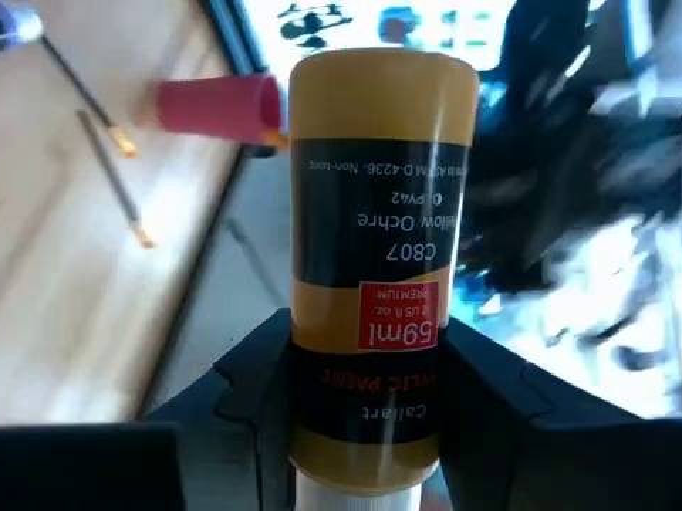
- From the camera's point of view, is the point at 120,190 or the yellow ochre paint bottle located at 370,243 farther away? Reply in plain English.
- That would be the point at 120,190.
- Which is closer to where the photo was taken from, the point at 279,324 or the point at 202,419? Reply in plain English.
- The point at 202,419 is in front.
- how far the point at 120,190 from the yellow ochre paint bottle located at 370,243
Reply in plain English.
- Close to 46.2 centimeters.
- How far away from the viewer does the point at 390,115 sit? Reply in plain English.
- The point at 390,115 sits about 7.3 centimeters away.
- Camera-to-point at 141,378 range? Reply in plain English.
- Around 53.6 centimeters.
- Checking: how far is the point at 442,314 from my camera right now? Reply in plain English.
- That's 8.7 centimeters.
